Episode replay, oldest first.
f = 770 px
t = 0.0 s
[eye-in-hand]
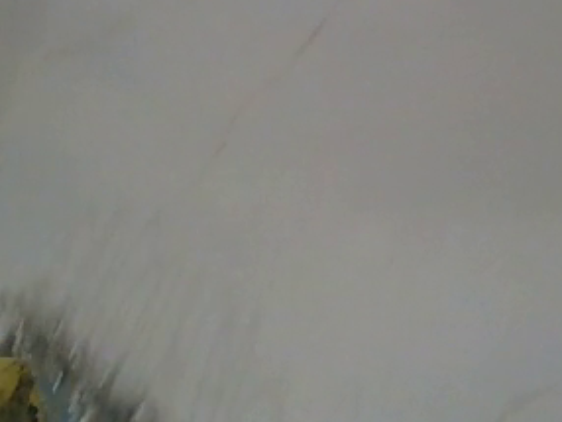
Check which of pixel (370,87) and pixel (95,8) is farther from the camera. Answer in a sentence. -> Checking pixel (370,87) against pixel (95,8), the farther from the camera turns out to be pixel (95,8).
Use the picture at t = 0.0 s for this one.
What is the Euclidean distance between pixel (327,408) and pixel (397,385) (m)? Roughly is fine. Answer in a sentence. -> A string stretched from pixel (327,408) to pixel (397,385) would measure 0.03 m.
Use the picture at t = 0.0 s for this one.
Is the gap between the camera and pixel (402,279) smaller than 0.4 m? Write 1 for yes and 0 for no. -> 1
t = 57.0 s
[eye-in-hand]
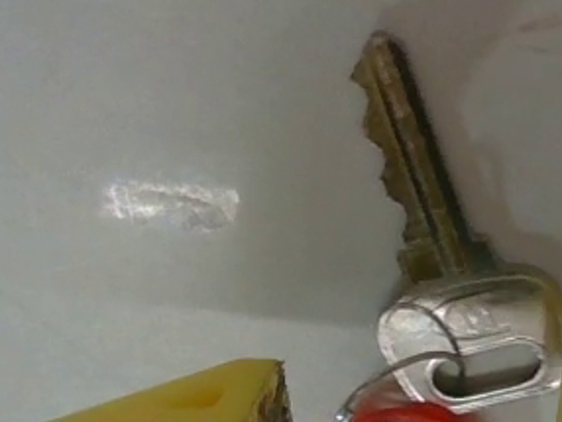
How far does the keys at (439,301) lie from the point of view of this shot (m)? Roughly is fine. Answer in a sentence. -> Measured from the camera, the keys at (439,301) are 0.10 m away.
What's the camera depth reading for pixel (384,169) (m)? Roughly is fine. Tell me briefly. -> Measured from the camera, pixel (384,169) is 0.09 m away.
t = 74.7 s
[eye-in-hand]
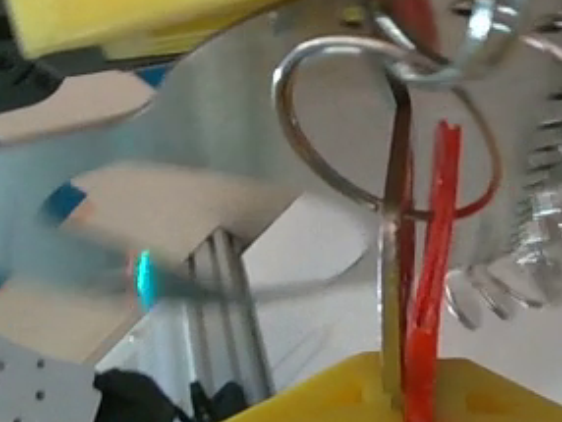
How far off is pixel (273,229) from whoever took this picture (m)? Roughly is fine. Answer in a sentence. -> The distance between the camera and pixel (273,229) comes out to 0.75 m.
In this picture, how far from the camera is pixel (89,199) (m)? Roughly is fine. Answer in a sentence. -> In this image, the depth of pixel (89,199) is roughly 0.78 m.
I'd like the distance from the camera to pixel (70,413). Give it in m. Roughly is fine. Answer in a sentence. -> The distance between the camera and pixel (70,413) comes out to 0.49 m.
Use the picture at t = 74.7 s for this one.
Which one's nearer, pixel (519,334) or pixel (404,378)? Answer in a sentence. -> Between pixel (519,334) and pixel (404,378), the one more in the foreground is pixel (404,378).
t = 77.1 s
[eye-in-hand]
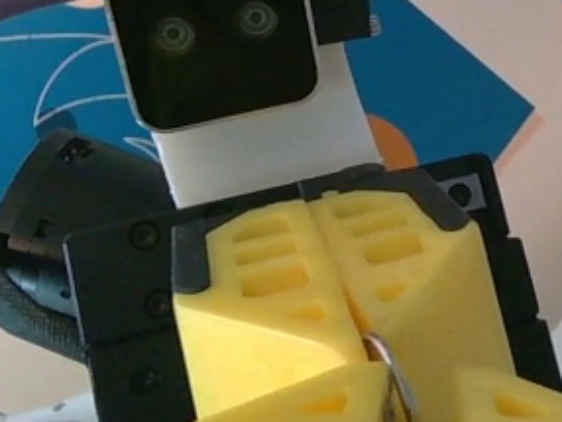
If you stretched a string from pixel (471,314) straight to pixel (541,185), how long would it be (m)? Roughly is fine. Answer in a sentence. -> The vector from pixel (471,314) to pixel (541,185) has a length of 0.71 m.
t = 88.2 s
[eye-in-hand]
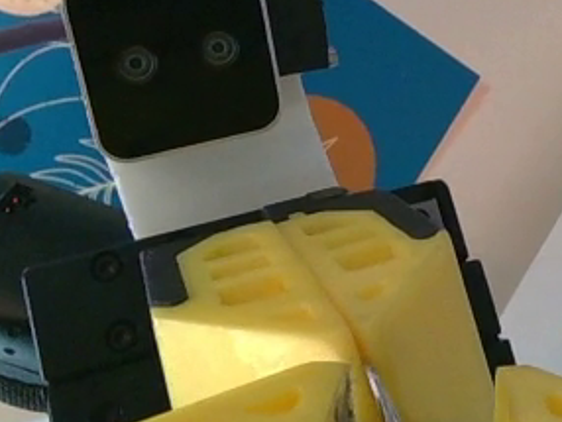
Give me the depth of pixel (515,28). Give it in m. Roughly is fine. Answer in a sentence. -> In this image, the depth of pixel (515,28) is roughly 0.79 m.
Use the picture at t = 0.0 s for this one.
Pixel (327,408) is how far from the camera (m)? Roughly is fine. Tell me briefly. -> From the lens, pixel (327,408) is about 0.26 m away.
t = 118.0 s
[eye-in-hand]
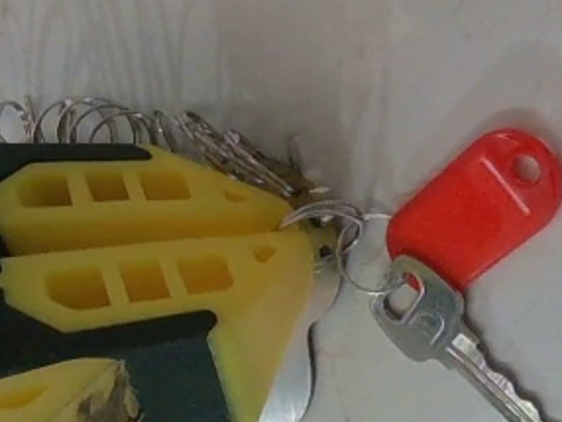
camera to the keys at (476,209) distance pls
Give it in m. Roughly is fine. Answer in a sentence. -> The distance from the camera to the keys at (476,209) is 0.16 m.
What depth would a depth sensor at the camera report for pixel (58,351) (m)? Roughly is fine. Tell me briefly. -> Measured from the camera, pixel (58,351) is 0.13 m away.
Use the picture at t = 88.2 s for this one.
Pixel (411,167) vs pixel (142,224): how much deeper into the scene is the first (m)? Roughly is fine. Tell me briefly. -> The extra depth of pixel (411,167) over pixel (142,224) is 0.61 m.
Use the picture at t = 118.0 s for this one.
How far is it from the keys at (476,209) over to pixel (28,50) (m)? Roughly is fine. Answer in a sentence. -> The vector from the keys at (476,209) to pixel (28,50) has a length of 0.17 m.
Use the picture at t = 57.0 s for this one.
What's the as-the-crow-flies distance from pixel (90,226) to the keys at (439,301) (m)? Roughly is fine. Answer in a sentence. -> The straight-line distance between pixel (90,226) and the keys at (439,301) is 0.05 m.
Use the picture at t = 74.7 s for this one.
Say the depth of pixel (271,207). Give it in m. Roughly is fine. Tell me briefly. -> Pixel (271,207) has a depth from the camera of 0.83 m.
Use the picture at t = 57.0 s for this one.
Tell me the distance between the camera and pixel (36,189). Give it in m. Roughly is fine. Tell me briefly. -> The camera is separated from pixel (36,189) by 0.11 m.
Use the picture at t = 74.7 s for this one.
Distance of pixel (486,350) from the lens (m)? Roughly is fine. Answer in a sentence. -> The distance between the camera and pixel (486,350) comes out to 0.48 m.
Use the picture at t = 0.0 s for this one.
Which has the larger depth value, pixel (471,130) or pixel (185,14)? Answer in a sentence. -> In terms of distance to the camera, between pixel (471,130) and pixel (185,14) the larger belongs to pixel (185,14).
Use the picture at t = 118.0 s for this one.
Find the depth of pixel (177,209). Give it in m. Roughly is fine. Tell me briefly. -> The picture puts pixel (177,209) at a depth of 0.17 m.
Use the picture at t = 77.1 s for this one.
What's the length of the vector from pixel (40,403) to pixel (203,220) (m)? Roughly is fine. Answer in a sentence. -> The direct distance between pixel (40,403) and pixel (203,220) works out to 0.67 m.
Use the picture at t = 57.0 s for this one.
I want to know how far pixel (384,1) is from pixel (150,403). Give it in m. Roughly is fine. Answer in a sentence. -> The real-world distance between pixel (384,1) and pixel (150,403) is approximately 0.05 m.
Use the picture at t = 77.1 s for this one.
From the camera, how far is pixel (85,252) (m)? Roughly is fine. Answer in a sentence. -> Seen from the camera, pixel (85,252) lies at a depth of 0.17 m.
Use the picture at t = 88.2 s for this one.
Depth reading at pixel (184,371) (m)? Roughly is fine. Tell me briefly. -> Pixel (184,371) sits 0.12 m from the camera.
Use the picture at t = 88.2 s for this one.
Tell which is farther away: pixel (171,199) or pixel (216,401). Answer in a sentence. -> Comparing pixel (216,401) and pixel (171,199), the more distant object is pixel (171,199).
